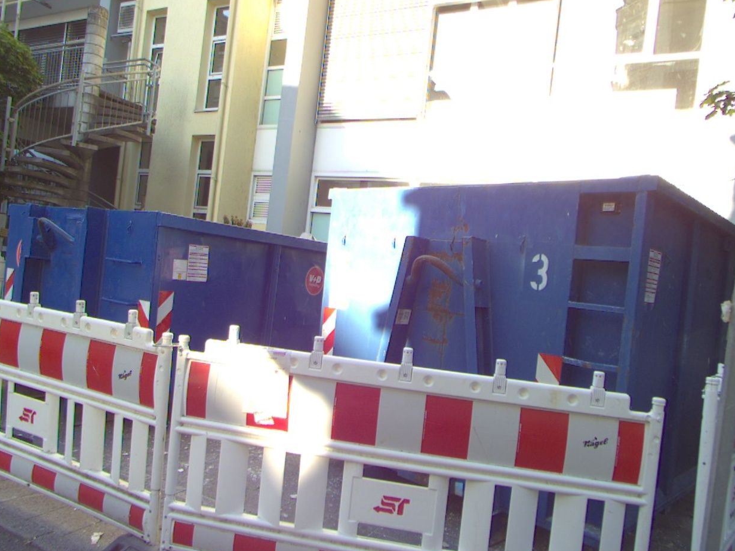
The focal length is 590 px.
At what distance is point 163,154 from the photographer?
1317 centimetres

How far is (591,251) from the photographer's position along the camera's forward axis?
3249mm

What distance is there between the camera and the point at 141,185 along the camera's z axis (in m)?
14.0

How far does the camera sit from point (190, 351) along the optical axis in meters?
4.86

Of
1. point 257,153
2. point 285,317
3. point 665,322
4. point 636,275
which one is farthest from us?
point 257,153

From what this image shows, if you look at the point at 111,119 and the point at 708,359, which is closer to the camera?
the point at 708,359

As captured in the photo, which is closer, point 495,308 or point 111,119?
point 495,308

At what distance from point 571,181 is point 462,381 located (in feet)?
23.4

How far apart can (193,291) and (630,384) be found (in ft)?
10.9

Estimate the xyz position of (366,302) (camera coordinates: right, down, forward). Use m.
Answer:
(-0.01, 0.19, 4.32)

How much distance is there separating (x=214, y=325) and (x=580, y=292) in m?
3.02

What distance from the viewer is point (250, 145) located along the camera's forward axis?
513 inches

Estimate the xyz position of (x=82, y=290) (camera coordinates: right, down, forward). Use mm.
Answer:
(-2316, 118, 4740)

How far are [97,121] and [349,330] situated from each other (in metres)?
8.91

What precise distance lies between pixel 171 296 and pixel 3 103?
9260 millimetres

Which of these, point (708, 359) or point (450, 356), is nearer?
point (450, 356)

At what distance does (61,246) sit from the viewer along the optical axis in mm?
5215

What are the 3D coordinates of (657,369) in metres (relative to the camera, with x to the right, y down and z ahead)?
(1.72, 0.54, 3.51)

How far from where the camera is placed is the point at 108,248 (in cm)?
481

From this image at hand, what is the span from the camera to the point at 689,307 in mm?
3765

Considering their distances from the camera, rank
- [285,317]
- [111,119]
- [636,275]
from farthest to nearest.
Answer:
[111,119]
[285,317]
[636,275]

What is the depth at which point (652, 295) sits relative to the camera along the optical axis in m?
3.30

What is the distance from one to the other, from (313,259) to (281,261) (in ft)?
1.57
